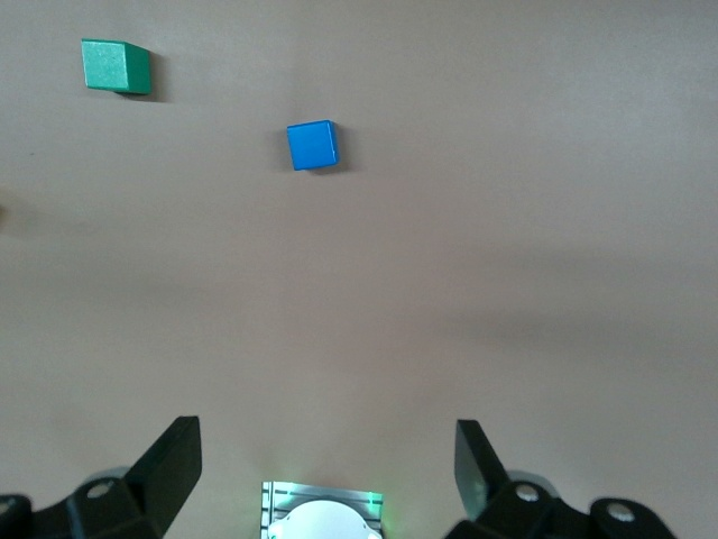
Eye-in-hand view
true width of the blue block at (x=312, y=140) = 2.0 inches
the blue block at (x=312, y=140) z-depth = 19.0 inches
